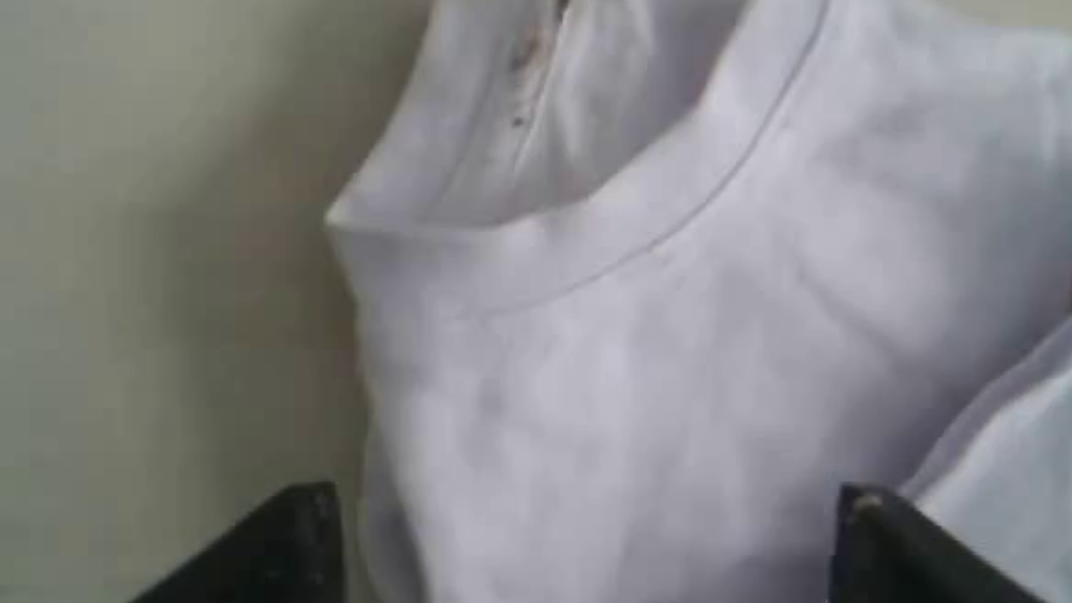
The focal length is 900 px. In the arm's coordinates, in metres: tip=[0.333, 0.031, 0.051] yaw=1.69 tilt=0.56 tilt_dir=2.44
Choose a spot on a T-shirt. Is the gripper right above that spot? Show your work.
T-shirt: pixel (602, 341)
Where the gripper would land: (456, 473)
Gap right in the picture ≈ 0.031 m
Gap up in the picture ≈ 0.026 m
Picture right, in the arm's axes = (cos(yaw), sin(yaw)) = (cos(1.69), sin(1.69)) = (-0.119, 0.993)
Picture up, in the arm's axes = (-sin(yaw), cos(yaw)) = (-0.993, -0.119)
Move = gap right × picture right + gap up × picture up = 0.031 × (-0.119, 0.993) + 0.026 × (-0.993, -0.119) = (-0.030, 0.028) m
New position = tip + move = (0.333, 0.031) + (-0.030, 0.028) = (0.303, 0.059) m
Distance to move = √((-0.030)² + 0.028²) = 0.041 m
Lined up (within 0.02 m)? 0.041 ≥ 0.02, so no
